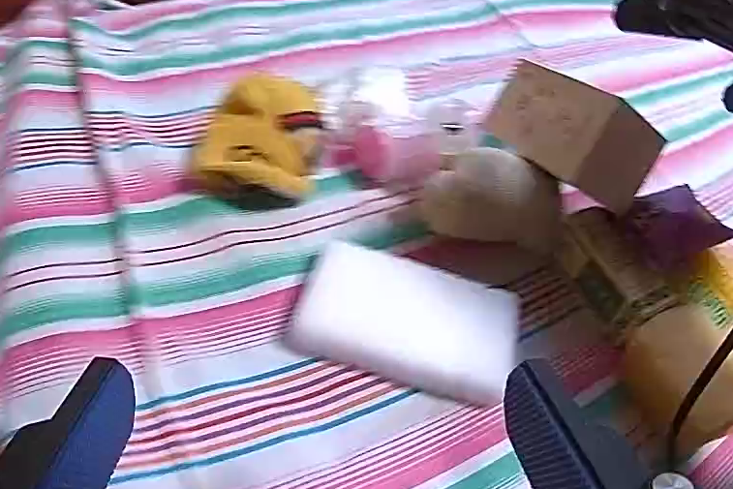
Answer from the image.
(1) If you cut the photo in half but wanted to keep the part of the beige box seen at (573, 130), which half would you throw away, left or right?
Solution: left
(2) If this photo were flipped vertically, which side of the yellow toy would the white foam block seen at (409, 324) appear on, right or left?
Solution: right
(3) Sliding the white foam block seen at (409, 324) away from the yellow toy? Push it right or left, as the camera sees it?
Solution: right
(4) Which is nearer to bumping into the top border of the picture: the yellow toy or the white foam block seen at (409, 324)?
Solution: the yellow toy
